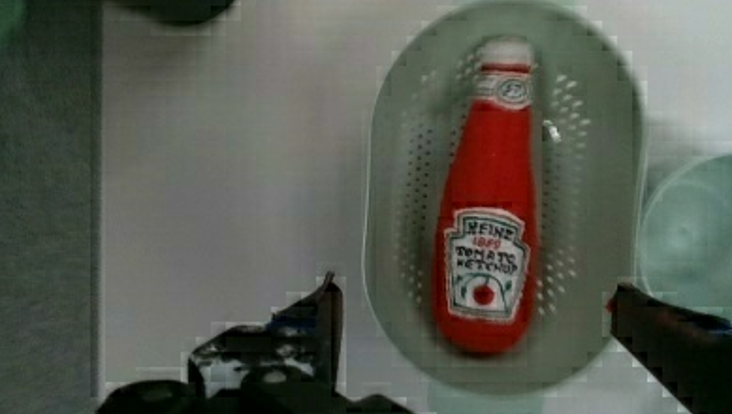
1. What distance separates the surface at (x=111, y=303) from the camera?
41.8 centimetres.
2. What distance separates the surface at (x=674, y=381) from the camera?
14.3 centimetres.
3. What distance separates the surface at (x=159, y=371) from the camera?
41.9 centimetres.
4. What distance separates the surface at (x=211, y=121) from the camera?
42.8 centimetres.
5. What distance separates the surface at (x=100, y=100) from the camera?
41.9 centimetres.
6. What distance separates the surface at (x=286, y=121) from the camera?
43.1 centimetres.
